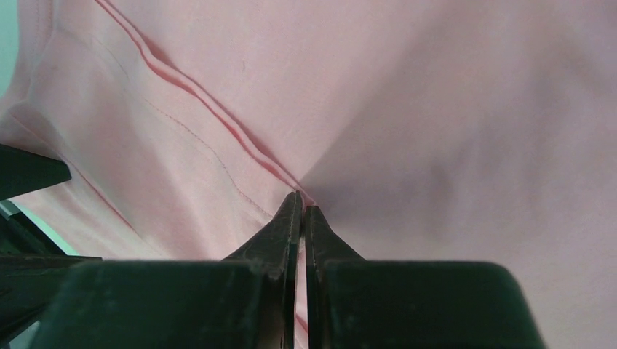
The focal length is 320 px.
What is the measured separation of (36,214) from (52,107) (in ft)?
0.344

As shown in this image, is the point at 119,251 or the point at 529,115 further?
the point at 119,251

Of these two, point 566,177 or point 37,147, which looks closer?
point 566,177

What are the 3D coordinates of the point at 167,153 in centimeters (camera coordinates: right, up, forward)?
(-7.7, 1.2, 16.9)

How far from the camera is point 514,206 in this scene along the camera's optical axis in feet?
0.389

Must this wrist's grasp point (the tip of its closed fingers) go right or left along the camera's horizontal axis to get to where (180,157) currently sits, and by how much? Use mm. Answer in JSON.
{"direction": "left", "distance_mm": 66}

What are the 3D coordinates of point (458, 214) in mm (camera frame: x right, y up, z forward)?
(60, -16, 127)

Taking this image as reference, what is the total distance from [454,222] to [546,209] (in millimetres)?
32

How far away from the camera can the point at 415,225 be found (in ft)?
0.443

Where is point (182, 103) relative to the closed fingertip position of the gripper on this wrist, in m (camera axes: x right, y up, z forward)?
(-0.060, 0.052, 0.005)

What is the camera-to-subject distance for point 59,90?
178 millimetres

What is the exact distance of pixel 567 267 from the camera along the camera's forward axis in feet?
0.392

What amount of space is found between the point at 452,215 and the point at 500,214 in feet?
0.056

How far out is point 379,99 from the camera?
4.82 inches

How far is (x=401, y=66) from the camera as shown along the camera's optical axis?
116mm

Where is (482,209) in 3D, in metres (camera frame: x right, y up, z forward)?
(0.068, -0.013, 0.123)

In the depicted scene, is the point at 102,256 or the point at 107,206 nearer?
the point at 107,206

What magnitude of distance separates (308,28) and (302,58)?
0.037ft

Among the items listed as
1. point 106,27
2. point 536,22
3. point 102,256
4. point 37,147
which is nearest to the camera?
point 536,22

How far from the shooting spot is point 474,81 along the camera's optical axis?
10.9 centimetres

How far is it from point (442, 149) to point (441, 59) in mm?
33

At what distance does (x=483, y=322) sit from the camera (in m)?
0.030

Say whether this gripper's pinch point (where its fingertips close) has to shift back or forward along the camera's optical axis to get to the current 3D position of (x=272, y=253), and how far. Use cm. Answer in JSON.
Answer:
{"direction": "back", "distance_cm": 6.2}

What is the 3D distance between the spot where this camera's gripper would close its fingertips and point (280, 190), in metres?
0.015

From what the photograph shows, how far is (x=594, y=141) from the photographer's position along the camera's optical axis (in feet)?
0.338

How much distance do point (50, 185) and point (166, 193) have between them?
9.0 cm

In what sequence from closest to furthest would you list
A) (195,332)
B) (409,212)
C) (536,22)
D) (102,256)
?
(195,332)
(536,22)
(409,212)
(102,256)
